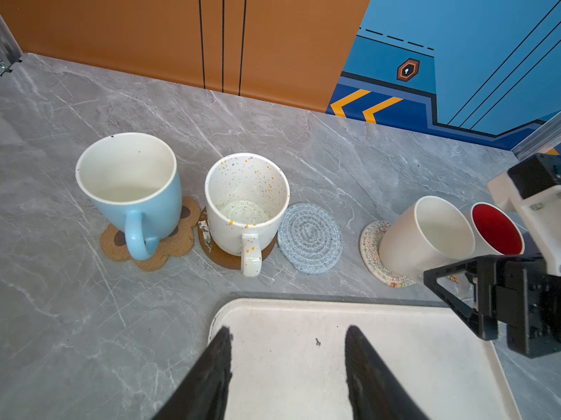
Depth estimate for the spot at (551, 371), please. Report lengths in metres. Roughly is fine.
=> The depth is 0.33 m.
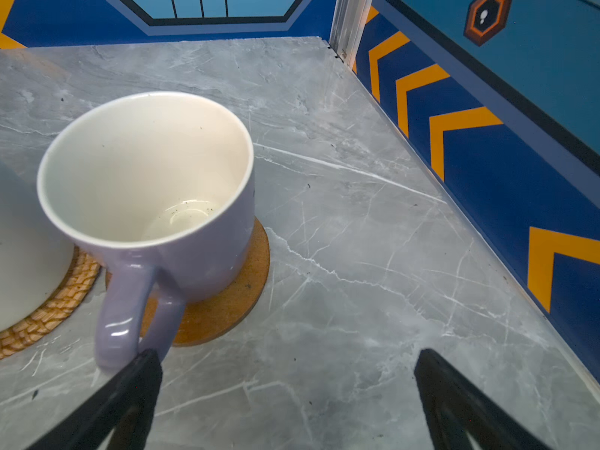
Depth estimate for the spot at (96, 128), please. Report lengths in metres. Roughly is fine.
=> The depth is 0.12 m.
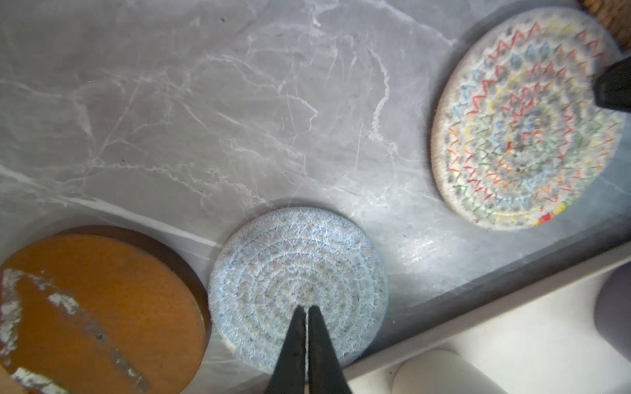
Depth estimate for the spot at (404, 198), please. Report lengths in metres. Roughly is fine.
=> The depth is 0.13 m.
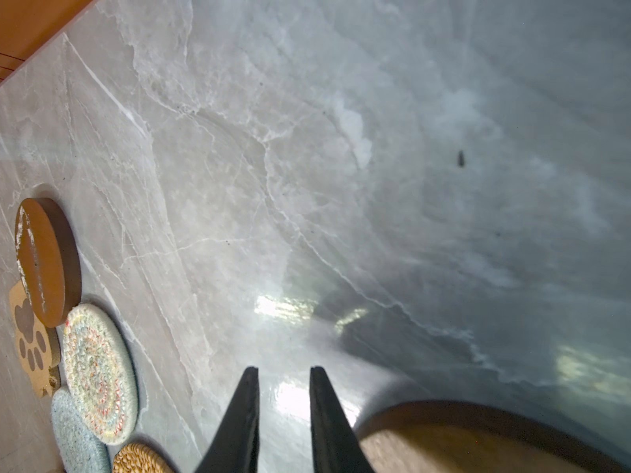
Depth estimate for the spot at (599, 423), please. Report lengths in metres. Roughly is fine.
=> The depth is 0.08 m.
